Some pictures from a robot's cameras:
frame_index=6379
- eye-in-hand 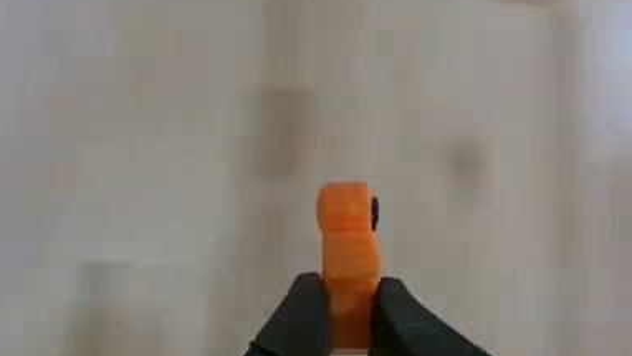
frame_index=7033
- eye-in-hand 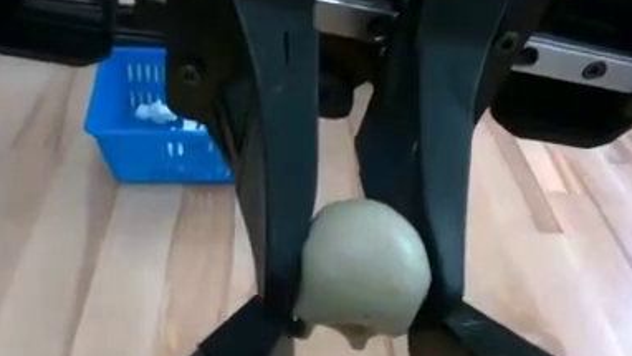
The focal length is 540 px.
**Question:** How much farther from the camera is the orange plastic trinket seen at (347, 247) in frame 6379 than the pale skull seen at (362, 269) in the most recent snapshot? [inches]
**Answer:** 0.8 inches

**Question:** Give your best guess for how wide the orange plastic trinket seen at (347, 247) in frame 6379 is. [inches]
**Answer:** 0.4 inches

